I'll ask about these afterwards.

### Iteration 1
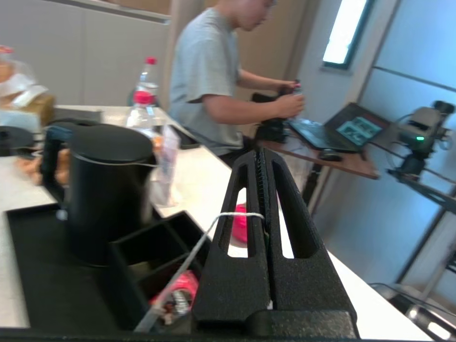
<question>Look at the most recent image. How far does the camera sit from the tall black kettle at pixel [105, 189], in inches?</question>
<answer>16.7 in</answer>
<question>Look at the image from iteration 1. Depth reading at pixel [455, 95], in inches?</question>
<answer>49.8 in</answer>

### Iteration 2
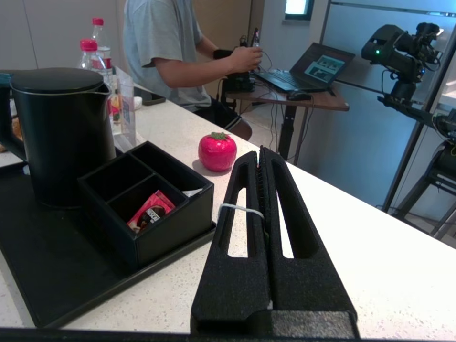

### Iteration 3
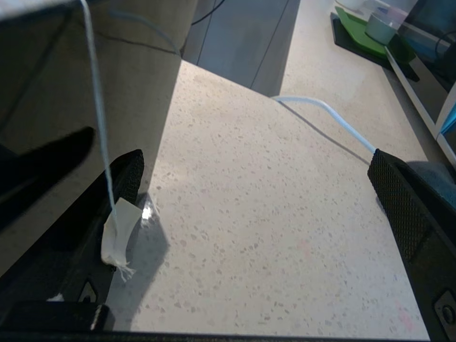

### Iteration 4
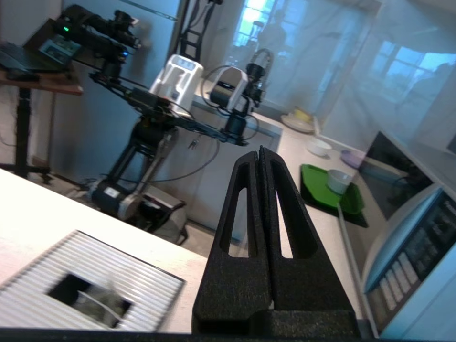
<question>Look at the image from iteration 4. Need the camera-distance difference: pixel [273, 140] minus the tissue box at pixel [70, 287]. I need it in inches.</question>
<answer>51.0 in</answer>
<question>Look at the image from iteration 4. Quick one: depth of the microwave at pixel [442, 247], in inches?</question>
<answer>16.7 in</answer>

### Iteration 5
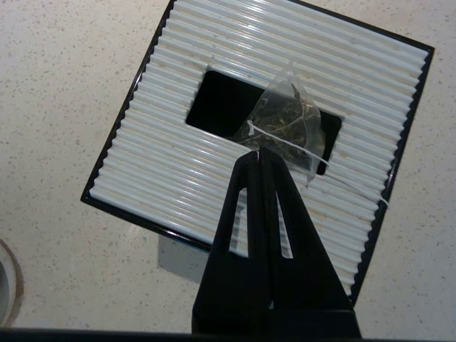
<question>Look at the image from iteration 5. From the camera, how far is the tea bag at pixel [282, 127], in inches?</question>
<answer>5.5 in</answer>
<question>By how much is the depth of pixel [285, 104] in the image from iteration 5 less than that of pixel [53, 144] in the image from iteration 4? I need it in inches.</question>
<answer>65.6 in</answer>
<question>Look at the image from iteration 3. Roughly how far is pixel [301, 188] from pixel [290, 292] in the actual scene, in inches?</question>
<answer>4.4 in</answer>
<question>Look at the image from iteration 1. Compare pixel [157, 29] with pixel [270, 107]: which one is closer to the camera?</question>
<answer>Pixel [270, 107]</answer>
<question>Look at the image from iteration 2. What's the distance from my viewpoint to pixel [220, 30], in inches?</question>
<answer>98.4 in</answer>
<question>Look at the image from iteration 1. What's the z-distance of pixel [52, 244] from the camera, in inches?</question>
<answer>19.8 in</answer>
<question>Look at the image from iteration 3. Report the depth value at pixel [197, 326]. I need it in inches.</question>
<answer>6.6 in</answer>
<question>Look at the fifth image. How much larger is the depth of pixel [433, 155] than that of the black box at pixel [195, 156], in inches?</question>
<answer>6.0 in</answer>
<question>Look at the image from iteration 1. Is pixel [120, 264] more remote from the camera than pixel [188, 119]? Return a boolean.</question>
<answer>False</answer>
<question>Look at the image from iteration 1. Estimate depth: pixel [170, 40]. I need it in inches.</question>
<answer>83.2 in</answer>
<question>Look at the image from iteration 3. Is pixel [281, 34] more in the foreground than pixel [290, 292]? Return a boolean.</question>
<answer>False</answer>
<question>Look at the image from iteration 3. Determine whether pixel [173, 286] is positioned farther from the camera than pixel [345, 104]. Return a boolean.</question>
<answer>False</answer>
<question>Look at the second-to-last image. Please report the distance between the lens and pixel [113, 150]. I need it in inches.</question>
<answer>67.7 in</answer>
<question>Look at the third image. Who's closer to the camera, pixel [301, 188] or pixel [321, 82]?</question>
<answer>Pixel [301, 188]</answer>
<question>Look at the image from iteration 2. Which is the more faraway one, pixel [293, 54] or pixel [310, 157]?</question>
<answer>Pixel [293, 54]</answer>
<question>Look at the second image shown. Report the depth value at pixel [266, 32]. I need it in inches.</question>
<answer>115.9 in</answer>
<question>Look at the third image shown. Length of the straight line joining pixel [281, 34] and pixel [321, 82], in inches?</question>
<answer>38.9 in</answer>
